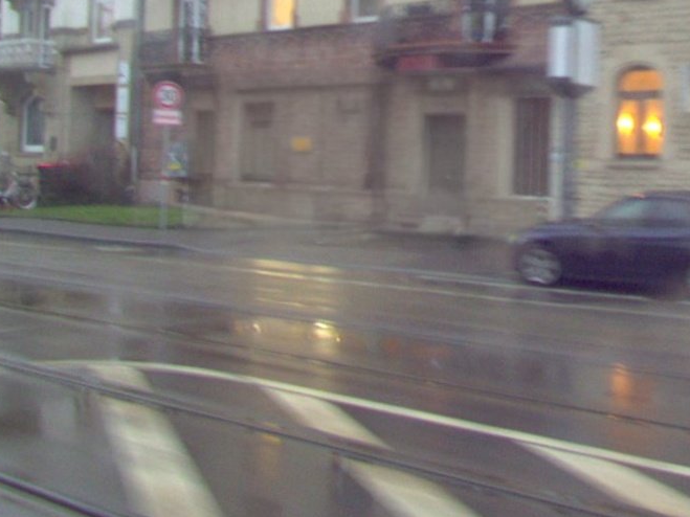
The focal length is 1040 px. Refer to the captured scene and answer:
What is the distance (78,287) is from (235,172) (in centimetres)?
1783

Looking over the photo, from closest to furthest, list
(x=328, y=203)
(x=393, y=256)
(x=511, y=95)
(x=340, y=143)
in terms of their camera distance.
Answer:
(x=393, y=256) → (x=511, y=95) → (x=328, y=203) → (x=340, y=143)

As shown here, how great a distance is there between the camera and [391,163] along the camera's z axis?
88.6ft

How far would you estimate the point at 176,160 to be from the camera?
32.4 m

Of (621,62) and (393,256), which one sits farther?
(621,62)

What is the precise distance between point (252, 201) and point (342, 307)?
62.0 feet

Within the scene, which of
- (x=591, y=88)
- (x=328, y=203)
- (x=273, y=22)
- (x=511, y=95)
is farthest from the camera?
(x=273, y=22)

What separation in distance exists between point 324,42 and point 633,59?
381 inches

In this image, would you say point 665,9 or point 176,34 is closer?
point 665,9

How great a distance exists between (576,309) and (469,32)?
14.1 meters

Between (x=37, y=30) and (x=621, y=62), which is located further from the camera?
(x=37, y=30)

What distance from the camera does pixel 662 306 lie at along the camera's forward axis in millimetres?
13414

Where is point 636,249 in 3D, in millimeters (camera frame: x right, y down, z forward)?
(4073, -87, 14269)

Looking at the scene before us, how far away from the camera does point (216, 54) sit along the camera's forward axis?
31.7 metres

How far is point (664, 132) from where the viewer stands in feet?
68.9

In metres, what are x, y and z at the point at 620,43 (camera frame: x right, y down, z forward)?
(5.91, -4.46, 21.61)

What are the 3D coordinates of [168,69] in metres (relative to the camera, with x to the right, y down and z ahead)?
(-5.15, -5.44, 31.58)

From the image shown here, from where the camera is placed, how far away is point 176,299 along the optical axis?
12319 mm

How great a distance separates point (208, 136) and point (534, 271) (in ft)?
59.9

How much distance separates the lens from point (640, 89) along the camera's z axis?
79.8ft

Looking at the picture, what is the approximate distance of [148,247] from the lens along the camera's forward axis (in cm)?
2213

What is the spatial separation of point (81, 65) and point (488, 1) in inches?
670

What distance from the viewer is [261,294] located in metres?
13.4
